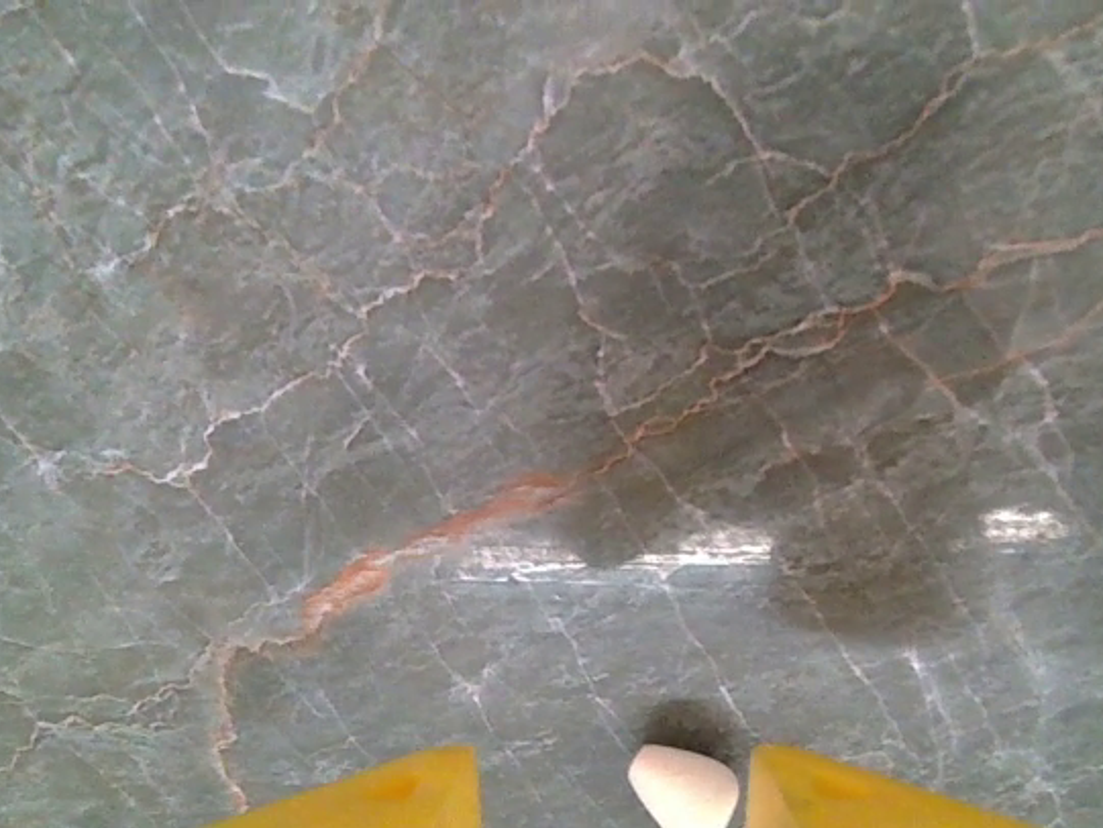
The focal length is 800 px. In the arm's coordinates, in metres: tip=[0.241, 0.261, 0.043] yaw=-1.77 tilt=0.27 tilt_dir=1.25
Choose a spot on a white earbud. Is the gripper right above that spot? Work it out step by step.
White earbud: at (684, 812)
Spot straight below the gripper: (662, 651)
Error right in the picture ≈ 0.006 m
Error up in the picture ≈ -0.022 m
Picture right, in the arm's axes = (cos(yaw), sin(yaw)) = (cos(-1.77), sin(-1.77)) = (-0.198, -0.980)
Picture up, in the arm's axes = (-sin(yaw), cos(yaw)) = (0.980, -0.198)
Move = error right · picture right + error up · picture up = 0.006 · (-0.198, -0.980) + (-0.022) · (0.980, -0.198) = (-0.023, -0.002) m
Goal = tip + move = (0.241, 0.261) + (-0.023, -0.002) = (0.218, 0.259) m
Length of the move = √((-0.023)² + (-0.002)²) = 0.023 m
Lined up (within 0.02 m)? 0.023 ≥ 0.02, so no
